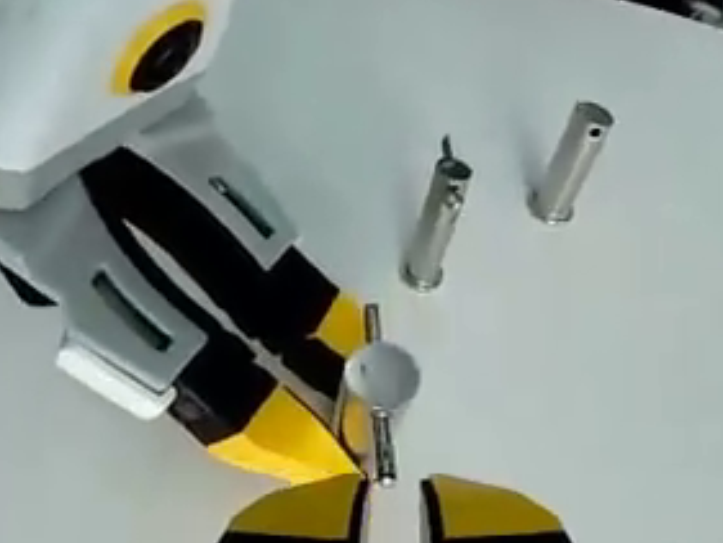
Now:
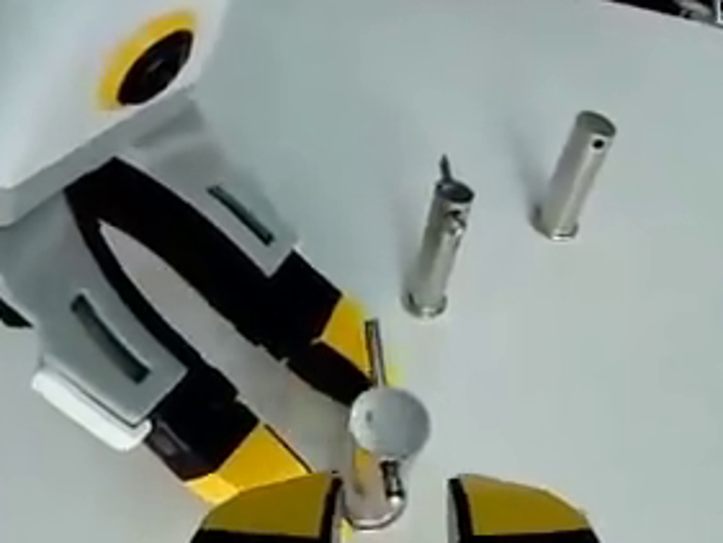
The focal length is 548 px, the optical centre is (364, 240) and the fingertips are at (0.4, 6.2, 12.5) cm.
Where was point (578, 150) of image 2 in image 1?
[576, 138]
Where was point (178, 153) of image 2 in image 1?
[183, 142]
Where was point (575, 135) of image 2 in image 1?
[573, 123]
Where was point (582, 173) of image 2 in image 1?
[579, 161]
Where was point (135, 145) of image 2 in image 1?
[142, 133]
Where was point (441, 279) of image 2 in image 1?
[438, 251]
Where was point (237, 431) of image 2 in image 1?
[258, 393]
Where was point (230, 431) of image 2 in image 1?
[250, 393]
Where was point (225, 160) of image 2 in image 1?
[227, 151]
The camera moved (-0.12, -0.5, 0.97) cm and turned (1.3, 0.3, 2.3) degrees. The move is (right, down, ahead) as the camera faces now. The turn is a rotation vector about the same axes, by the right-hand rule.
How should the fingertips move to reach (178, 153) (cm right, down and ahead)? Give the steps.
In image 1: (183, 142)
Lens distortion: small
Corrected for the turn = (183, 142) rotated by (-1.3, -0.3, -2.3) degrees = (177, 162)
Parallax in y = 162 − 153 = 9 px, too small to triangulate
Depth ≈ 16.1 cm
Right of the camera ≈ -5.7 cm
Down from the camera ≈ -2.7 cm
Offset = (right, down, depth) − fingertips = (-5.7, -2.7, 16.1) − (0.4, 6.2, 12.5) = (-6.1, -8.9, 3.6) cm
Is that point where the fingertips would close? no
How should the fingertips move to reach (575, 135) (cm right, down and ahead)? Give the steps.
In image 1: (573, 123)
Lens distortion: significant, but it mostly cancels in the depth
Corrected for the turn = (573, 123) rotated by (-1.3, -0.3, -2.3) degrees = (564, 128)
Parallax in x = 564 − 575 = -11 px
Pixels from centre = 564 − 364 = 200 px
Depth = (focal length × move right − pixels from centre × move ahead) ÷ parallax = (548 × (-0.12) − 200 × 0.97) ÷ (-11) = (-65.76 − 194) ÷ (-11) = -259.76 ÷ (-11) = 23.6 cm
Right of the camera ≈ 9.7 cm
Down from the camera ≈ -4.9 cm
Offset = (right, down, depth) − fingertips = (9.7, -4.9, 23.6) − (0.4, 6.2, 12.5) = (9.3, -11.1, 11.1) cm
Is that point where the fingertips would close? no
